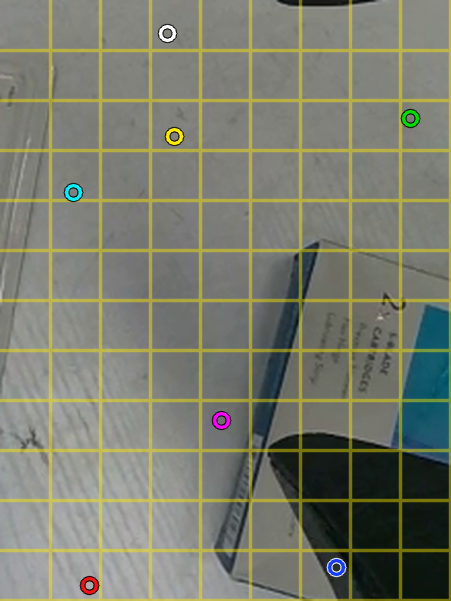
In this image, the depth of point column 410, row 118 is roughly 319 millimetres.
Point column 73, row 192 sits 298 millimetres from the camera.
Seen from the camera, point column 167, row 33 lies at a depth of 309 millimetres.
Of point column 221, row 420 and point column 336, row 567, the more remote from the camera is point column 221, row 420.
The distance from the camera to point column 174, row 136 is 306 millimetres.
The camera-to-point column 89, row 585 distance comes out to 287 millimetres.
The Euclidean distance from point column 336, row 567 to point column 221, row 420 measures 184 millimetres.
